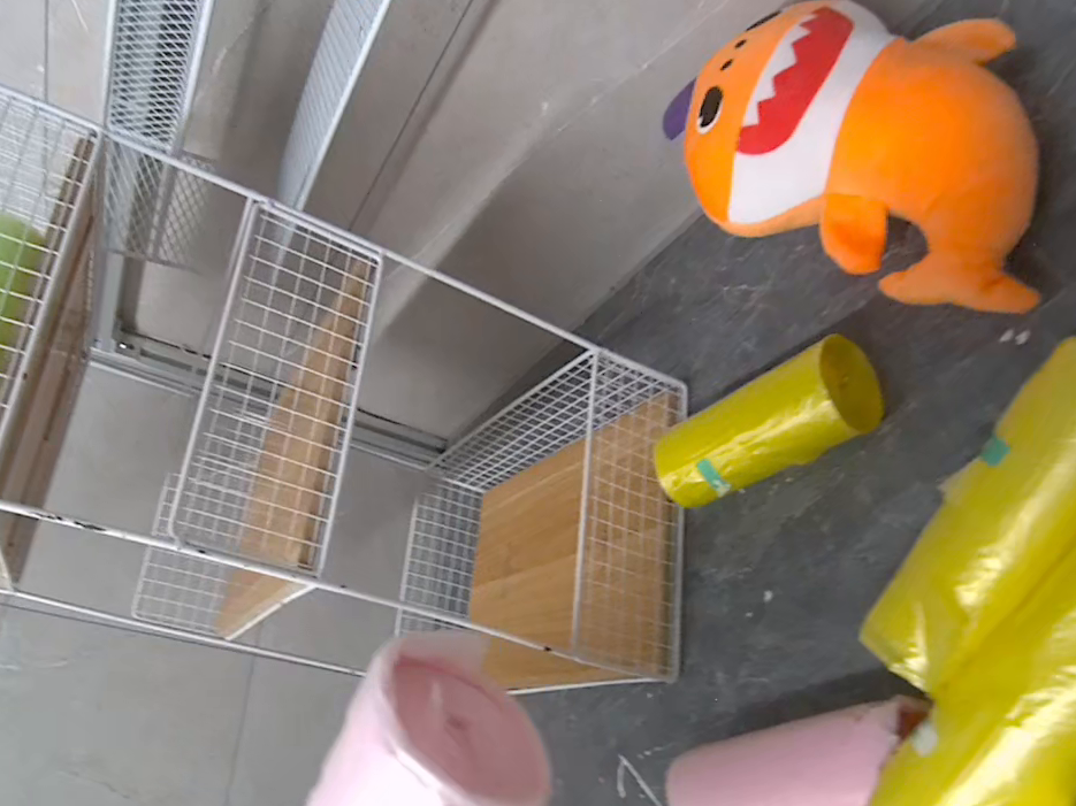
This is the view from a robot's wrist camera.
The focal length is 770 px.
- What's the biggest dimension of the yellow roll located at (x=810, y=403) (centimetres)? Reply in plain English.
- 13.1 centimetres.
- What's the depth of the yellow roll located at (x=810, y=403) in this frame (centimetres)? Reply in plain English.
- Looks like 39.9 centimetres.
